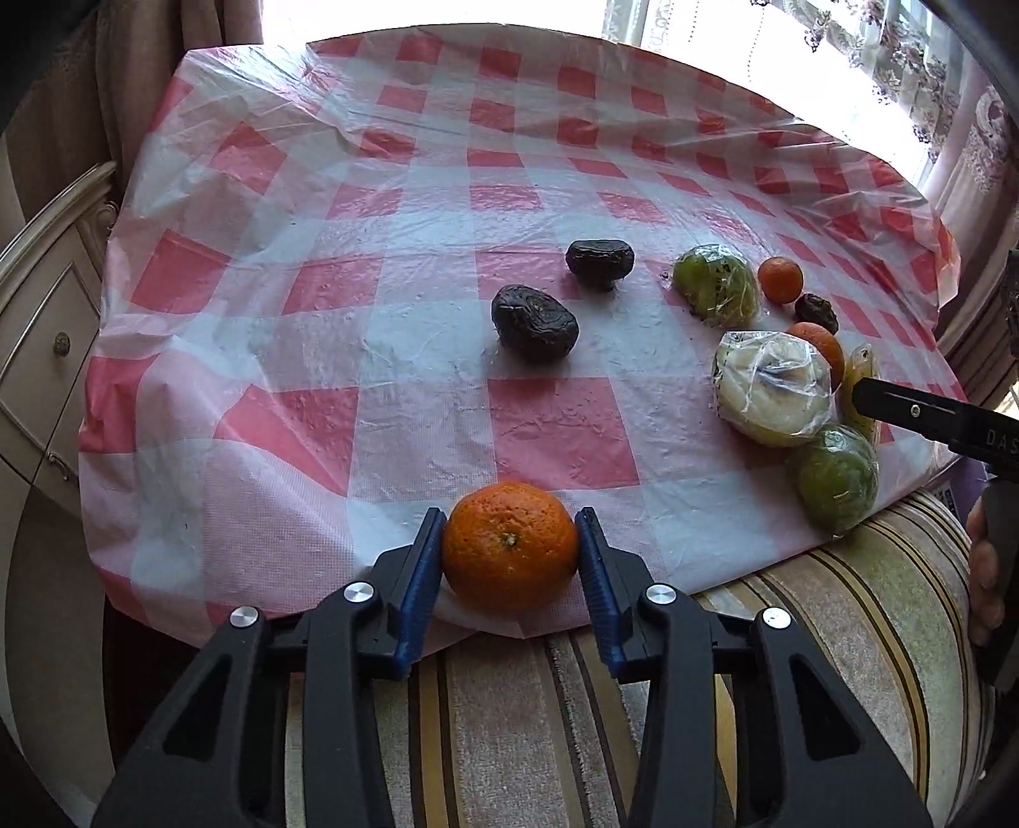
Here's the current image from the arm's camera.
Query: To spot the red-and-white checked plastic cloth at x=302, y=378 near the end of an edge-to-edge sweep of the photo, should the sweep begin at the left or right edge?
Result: right
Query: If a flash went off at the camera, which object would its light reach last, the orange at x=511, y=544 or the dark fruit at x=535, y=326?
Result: the dark fruit
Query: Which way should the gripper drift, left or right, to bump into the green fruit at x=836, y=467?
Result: right
